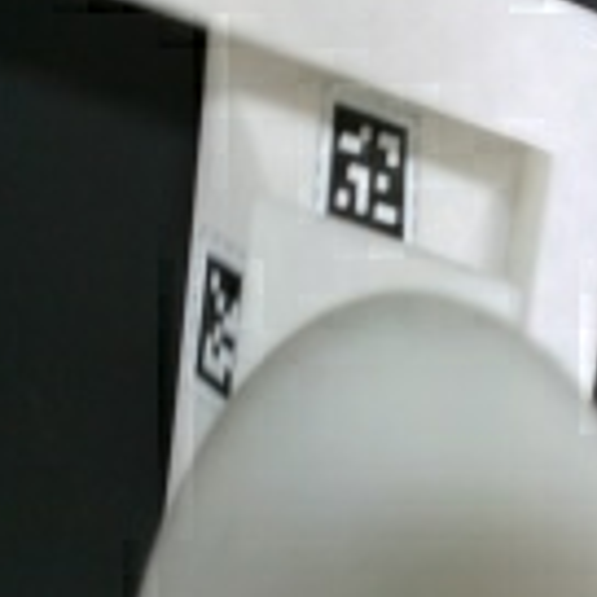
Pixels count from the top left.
Does the point at column 81, row 471 or the point at column 362, row 445 sit farther from the camera? Given the point at column 81, row 471 and the point at column 362, row 445, the farther one from the lens is the point at column 81, row 471.
Where along the depth axis is the point at column 204, row 353, counting from the camera? Round it. Measured from the camera, the point at column 204, row 353 is 19 cm away.
What's the camera depth reading for the point at column 173, row 340? Round it. The point at column 173, row 340 is at a depth of 20 cm.
how far is it the point at column 550, row 572 to the point at column 160, row 511
Round it. The straight-line distance between the point at column 550, row 572 and the point at column 160, row 511 is 16 cm.
